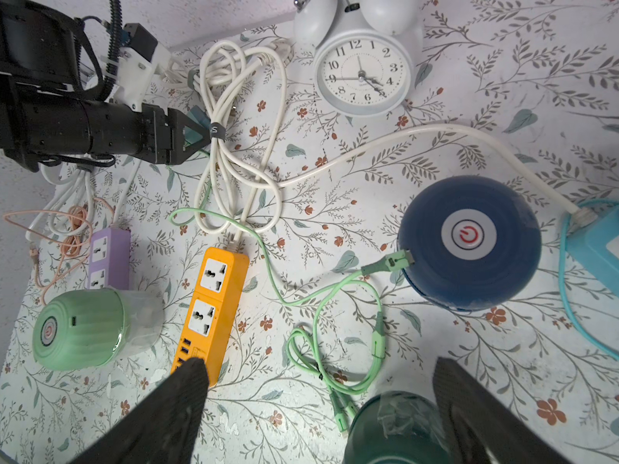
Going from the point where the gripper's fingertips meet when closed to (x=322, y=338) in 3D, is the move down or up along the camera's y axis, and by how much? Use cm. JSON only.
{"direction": "down", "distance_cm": 6.3}

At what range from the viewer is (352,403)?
0.879 feet

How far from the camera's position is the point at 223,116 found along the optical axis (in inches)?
14.77

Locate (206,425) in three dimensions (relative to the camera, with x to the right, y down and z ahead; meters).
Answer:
(-0.127, 0.224, 0.333)

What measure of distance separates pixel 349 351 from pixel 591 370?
202mm

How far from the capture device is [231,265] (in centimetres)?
32.7

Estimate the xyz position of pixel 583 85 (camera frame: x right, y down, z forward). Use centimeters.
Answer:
(26.9, -13.4, 23.9)

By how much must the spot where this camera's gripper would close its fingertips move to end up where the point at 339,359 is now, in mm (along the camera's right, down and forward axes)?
(28, 80, 187)

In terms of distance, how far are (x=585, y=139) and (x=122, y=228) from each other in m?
0.64

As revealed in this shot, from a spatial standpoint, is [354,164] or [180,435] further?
[354,164]

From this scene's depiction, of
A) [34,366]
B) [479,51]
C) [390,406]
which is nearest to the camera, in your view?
[390,406]

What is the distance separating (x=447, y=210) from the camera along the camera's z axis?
16.5 centimetres

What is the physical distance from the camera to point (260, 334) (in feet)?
1.07

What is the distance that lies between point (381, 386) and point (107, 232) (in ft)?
1.50

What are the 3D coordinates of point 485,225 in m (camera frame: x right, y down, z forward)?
(0.107, -0.004, 0.153)

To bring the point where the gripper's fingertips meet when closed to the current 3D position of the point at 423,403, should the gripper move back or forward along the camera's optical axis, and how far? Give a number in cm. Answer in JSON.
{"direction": "forward", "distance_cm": 9.3}

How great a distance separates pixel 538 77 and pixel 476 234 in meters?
0.23

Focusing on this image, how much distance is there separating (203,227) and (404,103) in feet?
1.01

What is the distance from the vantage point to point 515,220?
14.7 cm

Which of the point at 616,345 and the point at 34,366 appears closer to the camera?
the point at 616,345

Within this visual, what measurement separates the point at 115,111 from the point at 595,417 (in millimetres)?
526

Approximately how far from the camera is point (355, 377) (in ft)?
0.90

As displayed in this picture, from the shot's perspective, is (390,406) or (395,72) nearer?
(390,406)

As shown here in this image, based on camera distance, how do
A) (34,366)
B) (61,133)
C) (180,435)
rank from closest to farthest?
(180,435) → (61,133) → (34,366)

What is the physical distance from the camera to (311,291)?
0.31m

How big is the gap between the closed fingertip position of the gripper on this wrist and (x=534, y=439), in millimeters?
61

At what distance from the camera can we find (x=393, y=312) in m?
0.27
